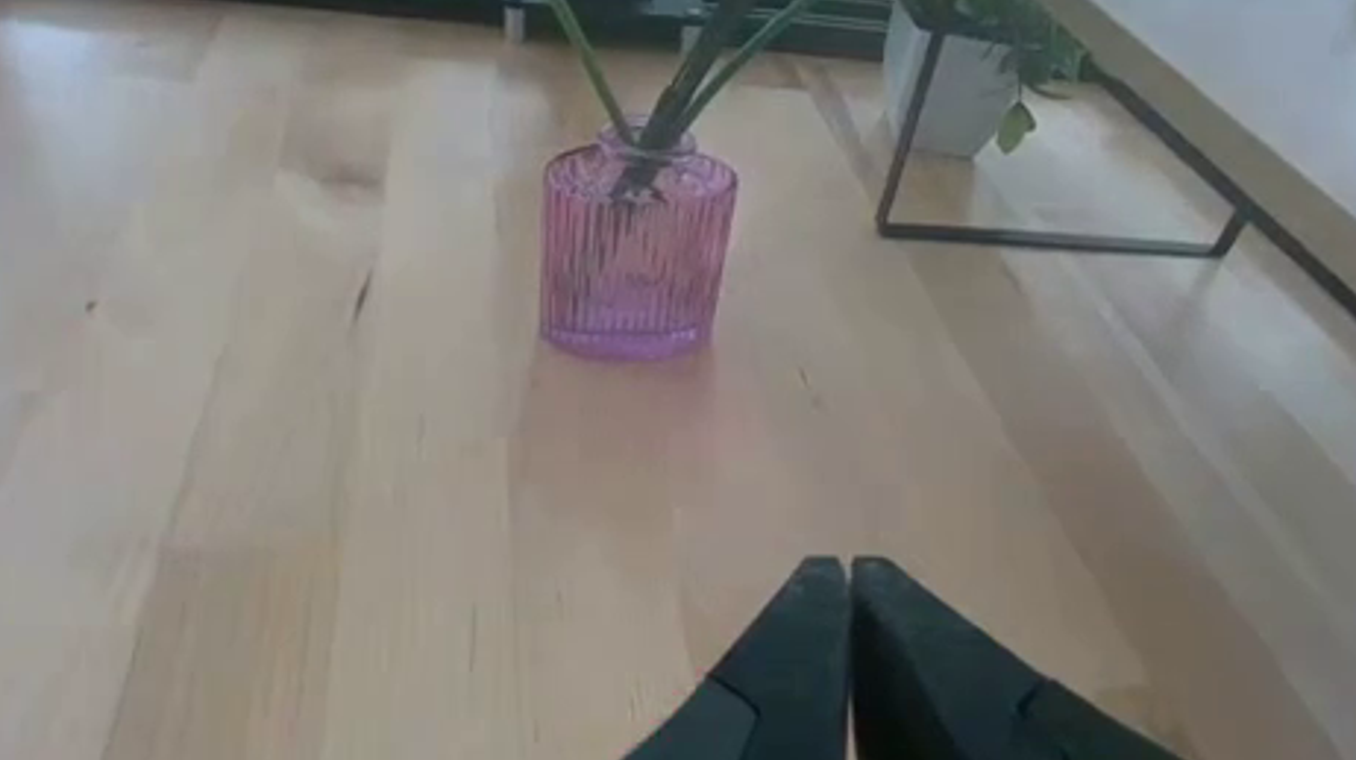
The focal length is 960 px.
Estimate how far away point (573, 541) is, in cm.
28.9
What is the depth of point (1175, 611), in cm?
31.3
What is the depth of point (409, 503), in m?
0.288
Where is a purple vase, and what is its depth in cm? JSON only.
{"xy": [638, 203], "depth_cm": 30.9}
